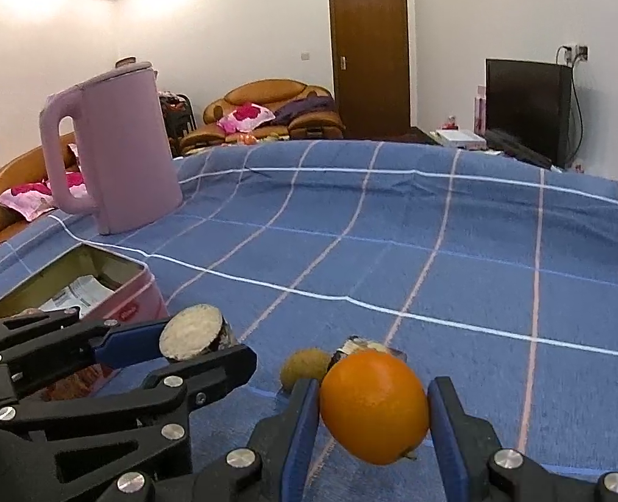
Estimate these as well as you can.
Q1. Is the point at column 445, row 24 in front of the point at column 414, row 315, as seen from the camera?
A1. nope

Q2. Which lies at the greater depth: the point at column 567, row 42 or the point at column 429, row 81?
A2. the point at column 429, row 81

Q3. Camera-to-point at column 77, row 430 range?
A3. 8.6 centimeters

